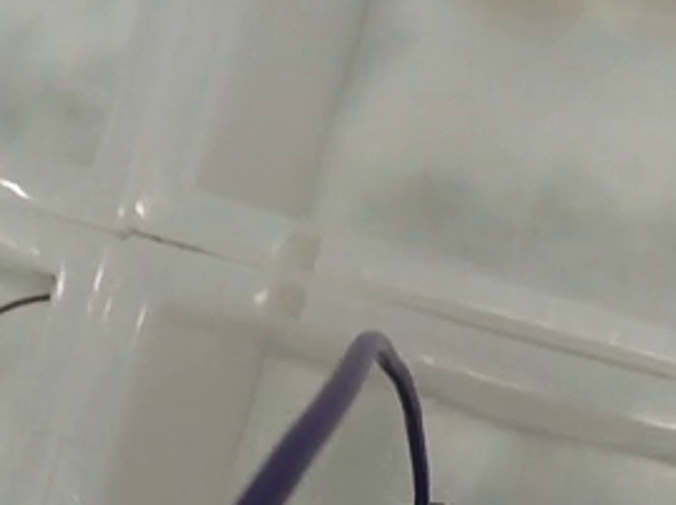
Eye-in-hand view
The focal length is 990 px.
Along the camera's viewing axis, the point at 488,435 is 0.25 m out.
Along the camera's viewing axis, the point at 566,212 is 0.26 m out.
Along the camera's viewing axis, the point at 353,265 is 0.19 m out.
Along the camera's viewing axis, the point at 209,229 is 0.19 m out.
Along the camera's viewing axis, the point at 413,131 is 0.27 m out.
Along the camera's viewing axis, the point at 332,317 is 0.18 m out.
